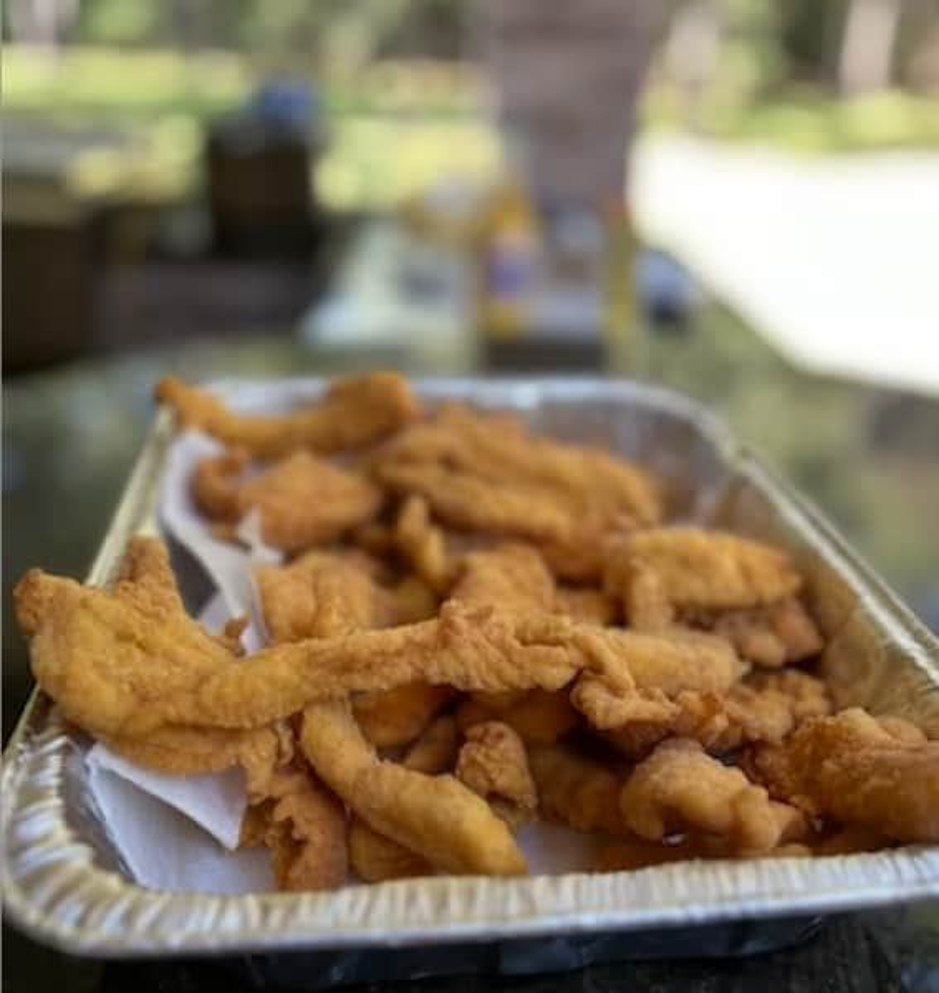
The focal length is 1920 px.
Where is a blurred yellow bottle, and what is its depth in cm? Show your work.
Pixel: (620, 288)
Opposite edges: (618, 197), (623, 373)
Apparent span = sqrt((623 - 618)^2 + (373 - 197)^2) = 176 px
Physical span ≈ 25.0 cm
Depth = focal length * physical span / apparent span = 1920 * 25.0 / 176 = 272.7 cm
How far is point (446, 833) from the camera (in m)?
1.565
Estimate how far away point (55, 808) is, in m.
1.571
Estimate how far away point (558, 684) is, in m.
1.639
